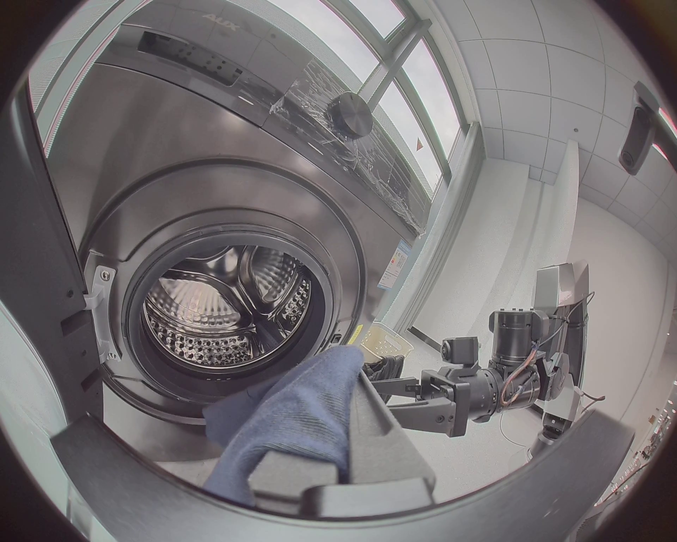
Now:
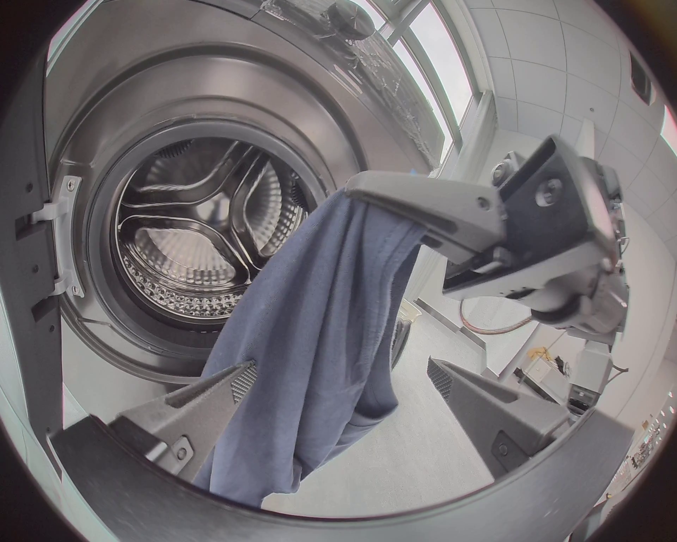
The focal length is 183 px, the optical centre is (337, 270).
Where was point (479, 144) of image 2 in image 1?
[467, 176]
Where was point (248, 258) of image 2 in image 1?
[252, 304]
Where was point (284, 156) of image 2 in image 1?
[293, 253]
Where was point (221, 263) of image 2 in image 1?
[226, 307]
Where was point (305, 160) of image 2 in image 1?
[311, 254]
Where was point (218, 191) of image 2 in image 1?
[227, 249]
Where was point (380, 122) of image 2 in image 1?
[373, 210]
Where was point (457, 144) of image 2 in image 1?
[446, 176]
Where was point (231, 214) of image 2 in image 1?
[238, 269]
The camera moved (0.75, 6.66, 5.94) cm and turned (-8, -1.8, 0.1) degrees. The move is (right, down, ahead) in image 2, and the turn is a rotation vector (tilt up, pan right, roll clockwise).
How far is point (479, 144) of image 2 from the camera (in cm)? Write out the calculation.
Same point in image 1: (467, 176)
Lens distortion: too large to triangulate
Depth ≈ 149.0 cm
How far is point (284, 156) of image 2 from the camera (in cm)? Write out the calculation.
Same point in image 1: (293, 253)
Lens distortion: too large to triangulate
Depth ≈ 16.9 cm
